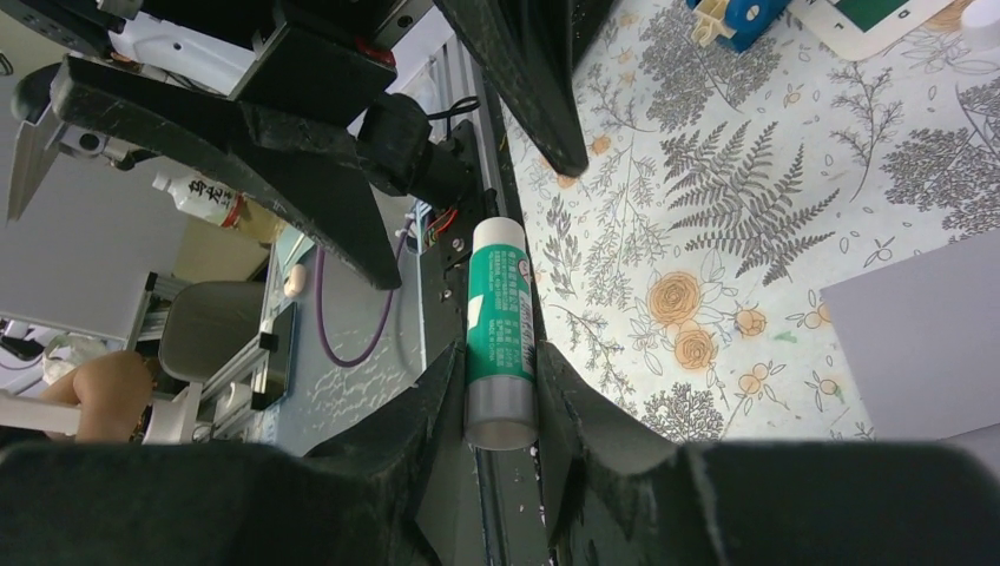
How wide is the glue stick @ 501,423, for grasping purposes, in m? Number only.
0.018
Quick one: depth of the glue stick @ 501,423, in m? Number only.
0.124
